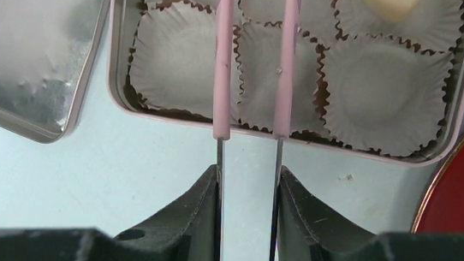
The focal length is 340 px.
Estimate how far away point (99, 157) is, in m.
0.250
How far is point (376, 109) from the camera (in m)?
0.204
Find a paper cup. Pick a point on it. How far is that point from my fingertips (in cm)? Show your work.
Where the fingertips would meet: pixel (248, 171), depth ≈ 14.9 cm
Paper cup: pixel (385, 88), depth ≈ 20.1 cm
Forward = object depth − fingertip depth = 20.1 − 14.9 = 5.2 cm
Right of the fingertips ≈ 8.2 cm
Down from the fingertips ≈ -4.4 cm
Straight-line distance = √(forward² + right² + down²) = √(5.2² + 8.2² + (-4.4)²) = 10.7 cm
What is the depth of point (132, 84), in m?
0.200
